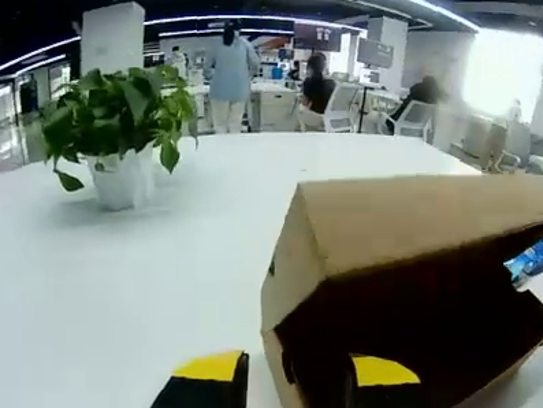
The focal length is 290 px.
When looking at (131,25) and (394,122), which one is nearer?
(394,122)

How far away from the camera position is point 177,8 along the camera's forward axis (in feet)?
16.52

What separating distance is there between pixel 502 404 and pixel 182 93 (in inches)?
28.69

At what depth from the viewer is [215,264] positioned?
41.4 cm

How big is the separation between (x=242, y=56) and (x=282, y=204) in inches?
94.39

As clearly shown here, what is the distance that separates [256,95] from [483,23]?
177.98 inches

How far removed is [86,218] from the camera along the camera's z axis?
1.719 ft

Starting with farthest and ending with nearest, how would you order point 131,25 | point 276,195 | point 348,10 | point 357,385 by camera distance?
point 348,10 → point 131,25 → point 276,195 → point 357,385

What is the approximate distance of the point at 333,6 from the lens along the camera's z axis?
5003mm

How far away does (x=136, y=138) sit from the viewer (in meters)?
0.48

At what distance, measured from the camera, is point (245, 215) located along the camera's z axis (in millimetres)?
546

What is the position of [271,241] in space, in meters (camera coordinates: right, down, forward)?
(0.000, 0.062, 0.471)

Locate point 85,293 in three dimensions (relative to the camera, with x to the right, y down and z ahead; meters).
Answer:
(-0.274, 0.123, 0.341)

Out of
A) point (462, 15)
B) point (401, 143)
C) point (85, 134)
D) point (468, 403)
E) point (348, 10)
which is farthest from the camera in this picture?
point (348, 10)

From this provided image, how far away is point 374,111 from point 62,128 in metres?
3.36

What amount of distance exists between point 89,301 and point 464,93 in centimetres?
590.1

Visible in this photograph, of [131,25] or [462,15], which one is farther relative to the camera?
[131,25]

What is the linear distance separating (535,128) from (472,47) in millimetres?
2074

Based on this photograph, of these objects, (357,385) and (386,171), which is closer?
(357,385)

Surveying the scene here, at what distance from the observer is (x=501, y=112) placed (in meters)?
3.53

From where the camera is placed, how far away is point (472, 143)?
3.89m

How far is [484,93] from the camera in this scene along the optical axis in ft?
12.48

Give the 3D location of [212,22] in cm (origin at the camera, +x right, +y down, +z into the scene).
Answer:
(-145.9, -423.4, 568.5)
